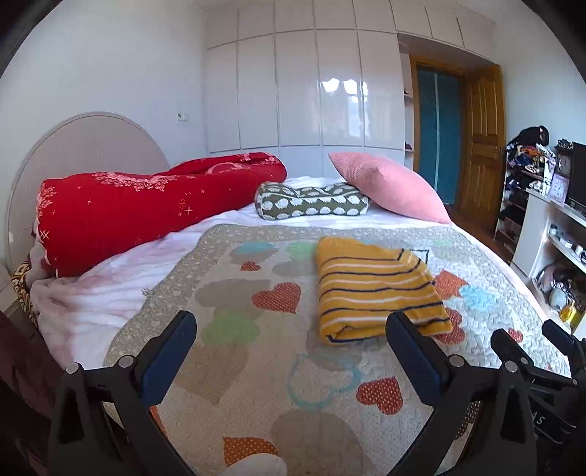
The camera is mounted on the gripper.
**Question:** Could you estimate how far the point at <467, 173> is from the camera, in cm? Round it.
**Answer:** 226

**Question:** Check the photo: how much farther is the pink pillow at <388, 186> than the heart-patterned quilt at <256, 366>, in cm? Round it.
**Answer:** 35

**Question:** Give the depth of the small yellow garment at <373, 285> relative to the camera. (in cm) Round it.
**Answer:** 34

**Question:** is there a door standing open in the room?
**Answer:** yes, on the right

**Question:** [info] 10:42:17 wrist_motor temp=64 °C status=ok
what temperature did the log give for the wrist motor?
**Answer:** 64 °c

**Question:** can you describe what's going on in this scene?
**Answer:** it's a bedroom with a bed in the middle, covered in a patterned spread with some bedding and a folded piece of clothing on it. tall pale cupboards line the back wall, and there's an open wooden door and cluttered shelves on the right. black gripper fingers show along the bottom.

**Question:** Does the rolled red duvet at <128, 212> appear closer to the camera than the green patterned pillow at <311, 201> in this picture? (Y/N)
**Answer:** Y

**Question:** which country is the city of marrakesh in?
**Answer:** morocco

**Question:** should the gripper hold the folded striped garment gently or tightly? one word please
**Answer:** gently

